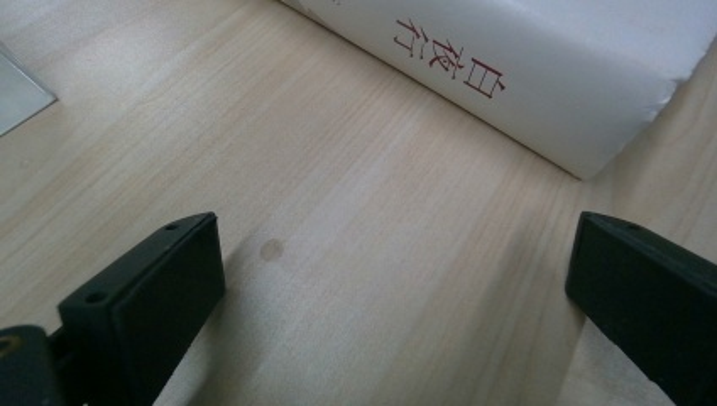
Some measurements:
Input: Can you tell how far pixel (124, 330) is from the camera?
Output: 2.1 inches
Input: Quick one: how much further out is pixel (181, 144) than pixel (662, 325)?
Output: 2.1 inches
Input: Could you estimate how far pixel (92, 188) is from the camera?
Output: 4.3 inches
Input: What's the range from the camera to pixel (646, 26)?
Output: 3.4 inches
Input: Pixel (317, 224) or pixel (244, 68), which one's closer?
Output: Pixel (317, 224)
